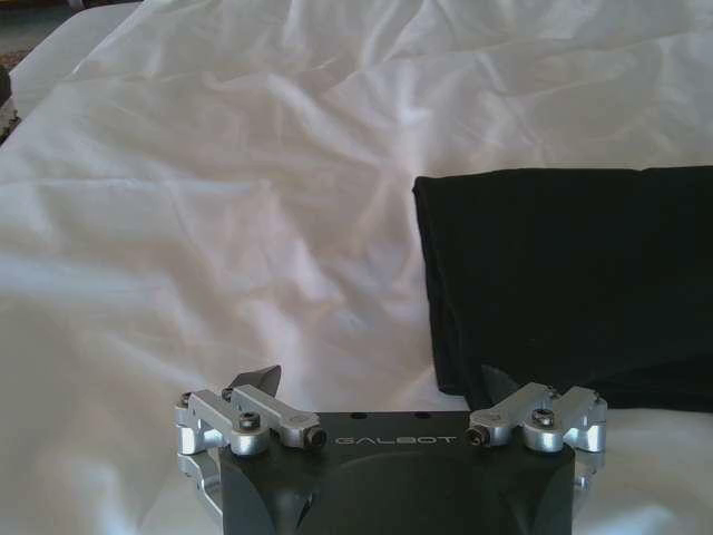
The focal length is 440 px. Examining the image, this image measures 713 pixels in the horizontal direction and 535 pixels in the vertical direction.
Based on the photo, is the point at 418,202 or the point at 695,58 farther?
the point at 695,58

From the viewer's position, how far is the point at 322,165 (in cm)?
35.9

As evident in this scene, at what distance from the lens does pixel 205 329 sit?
25.0cm

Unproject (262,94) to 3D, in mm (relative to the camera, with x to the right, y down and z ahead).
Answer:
(-97, -180, 440)

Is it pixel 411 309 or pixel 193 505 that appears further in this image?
pixel 411 309

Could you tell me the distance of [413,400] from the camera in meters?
0.220

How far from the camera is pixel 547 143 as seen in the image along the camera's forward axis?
351mm

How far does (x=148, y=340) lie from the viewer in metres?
0.244

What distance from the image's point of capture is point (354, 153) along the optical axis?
374 mm

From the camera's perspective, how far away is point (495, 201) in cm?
28.5

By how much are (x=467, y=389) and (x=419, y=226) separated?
120 millimetres

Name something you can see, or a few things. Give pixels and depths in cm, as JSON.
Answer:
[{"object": "shirt", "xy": [568, 280], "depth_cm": 24.6}]

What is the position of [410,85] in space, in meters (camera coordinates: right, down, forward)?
(0.051, -0.184, 0.428)

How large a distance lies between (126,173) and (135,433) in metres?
0.209

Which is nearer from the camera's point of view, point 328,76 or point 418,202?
point 418,202

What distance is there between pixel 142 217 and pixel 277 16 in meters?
0.458

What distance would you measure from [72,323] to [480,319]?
226 millimetres

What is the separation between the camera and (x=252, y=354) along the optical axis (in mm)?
238
